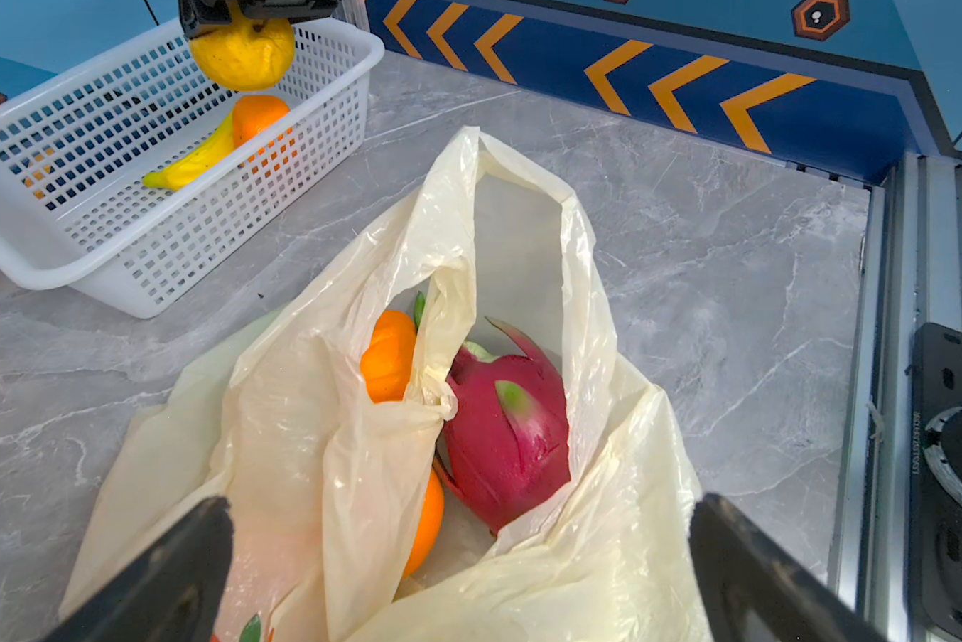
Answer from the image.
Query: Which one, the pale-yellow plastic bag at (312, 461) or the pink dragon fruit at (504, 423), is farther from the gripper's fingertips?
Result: the pink dragon fruit
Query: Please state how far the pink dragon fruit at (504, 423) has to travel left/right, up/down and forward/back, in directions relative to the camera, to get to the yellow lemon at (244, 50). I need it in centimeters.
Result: 17.6 cm to the left / 21.8 cm up / 8.6 cm forward
